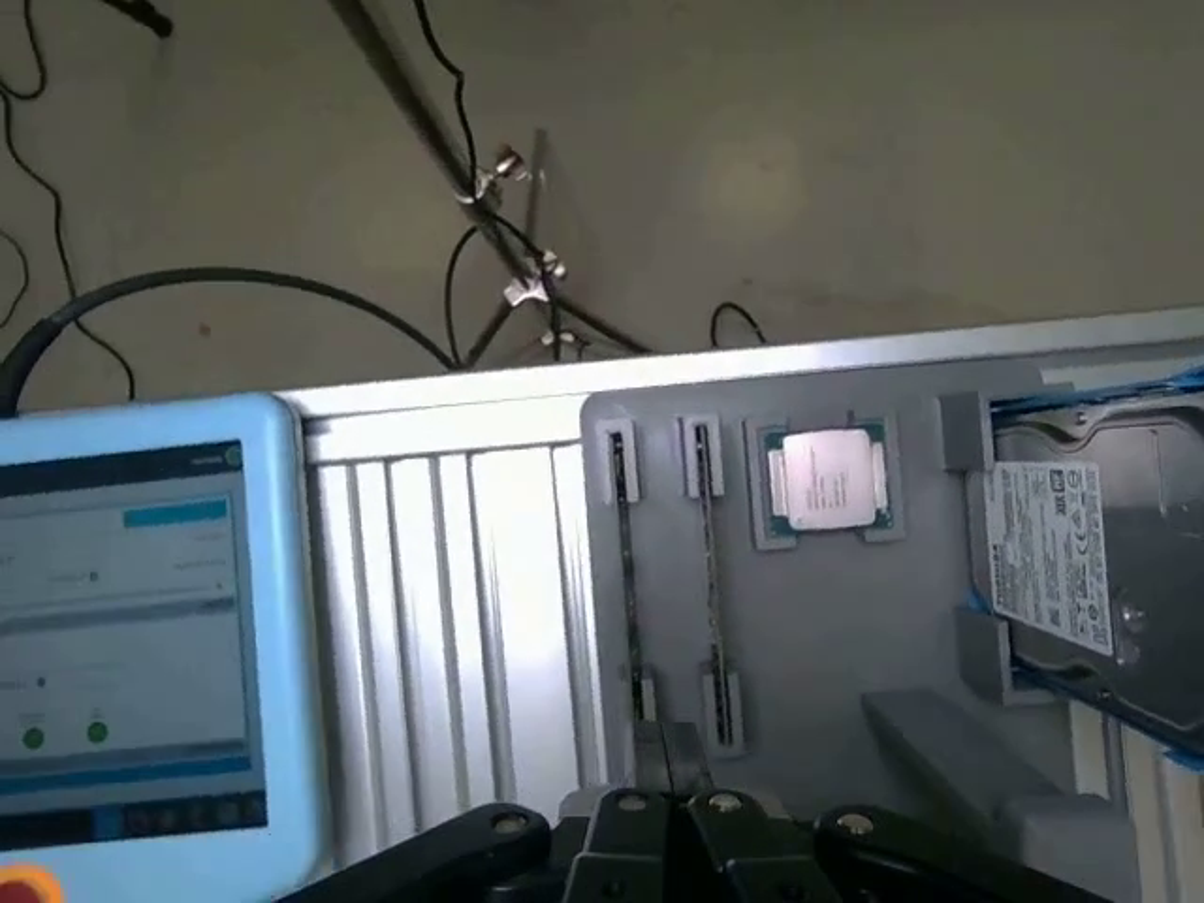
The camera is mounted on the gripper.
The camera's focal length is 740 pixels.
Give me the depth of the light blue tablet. 314 millimetres
